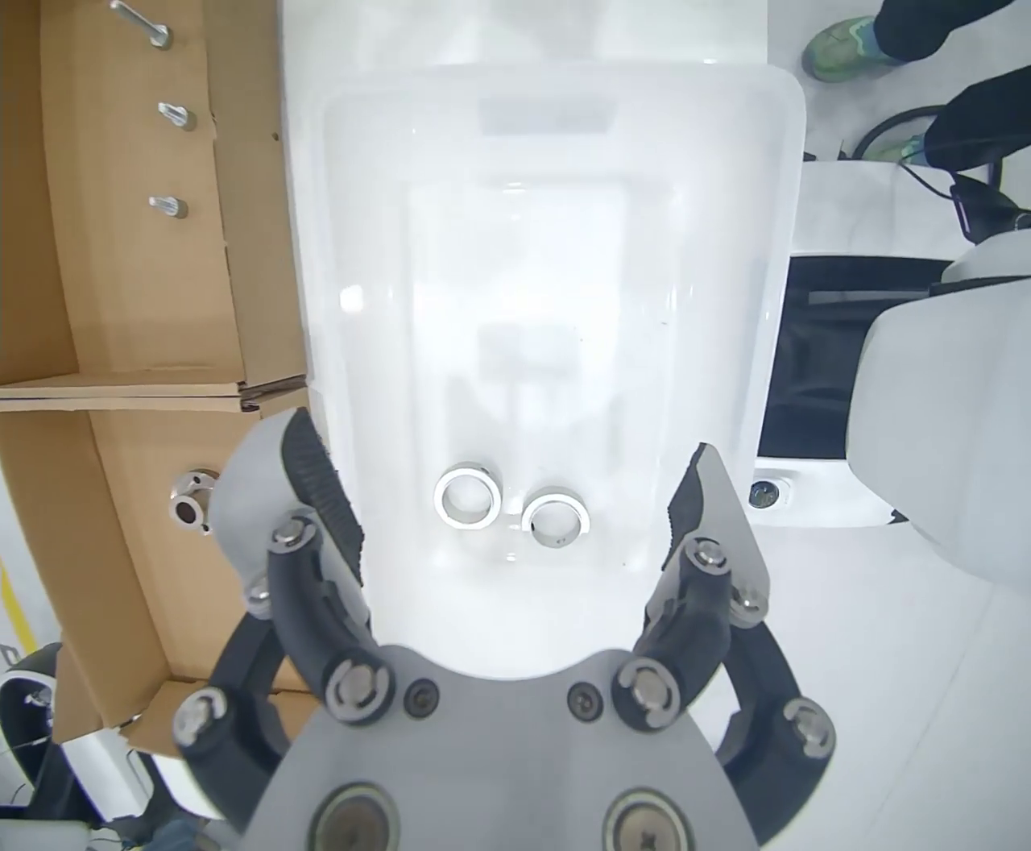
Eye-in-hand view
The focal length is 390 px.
Would you mind estimating how wide the metal flanged bushing near column 467, row 495 is? Report lengths in cm. 4.9 cm
Could you estimate how far the metal flanged bushing near column 467, row 495 is from the camera? Report lengths in cm. 28.9 cm
